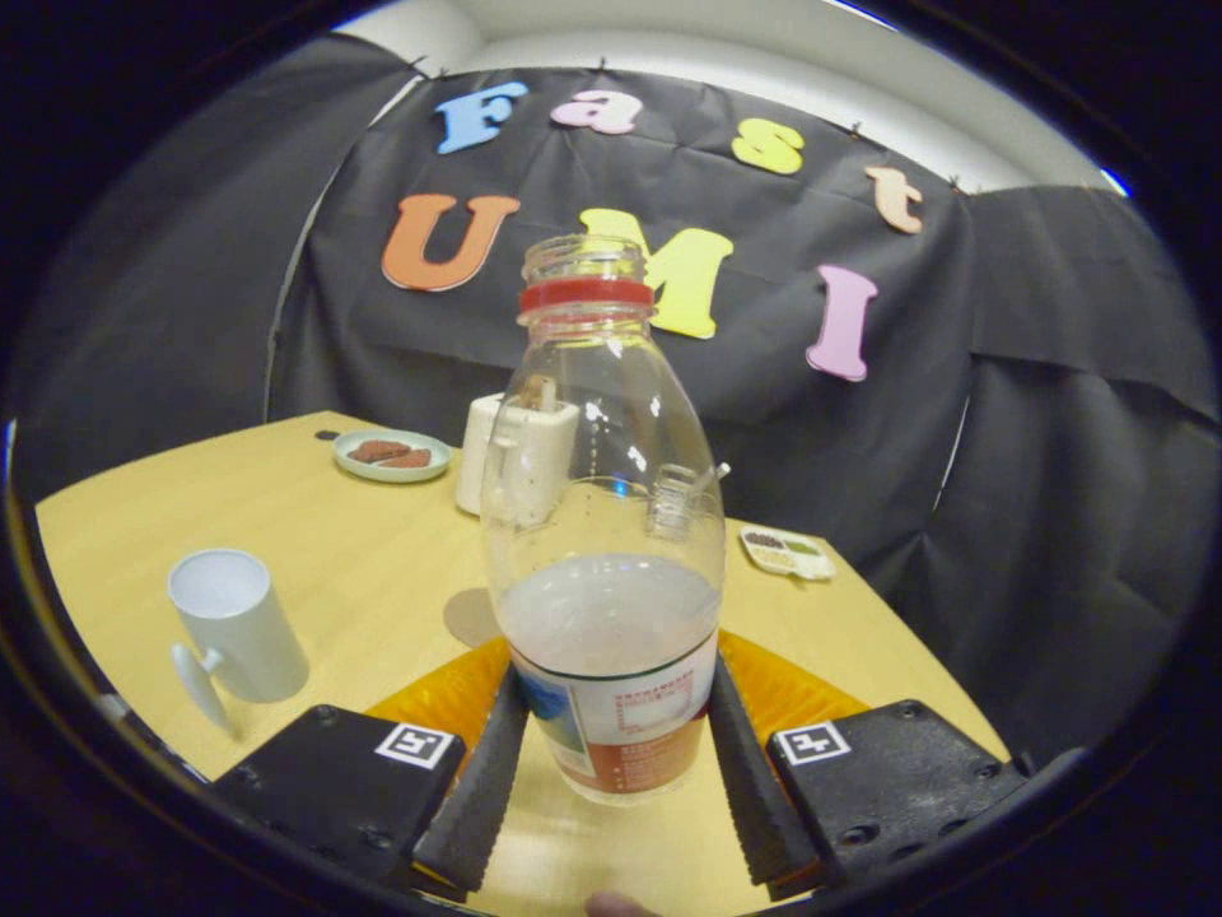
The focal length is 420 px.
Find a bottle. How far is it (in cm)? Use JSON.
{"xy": [605, 526], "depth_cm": 8.8}
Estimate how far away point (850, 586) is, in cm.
51.4
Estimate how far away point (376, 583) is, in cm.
33.0
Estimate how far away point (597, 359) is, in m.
0.09
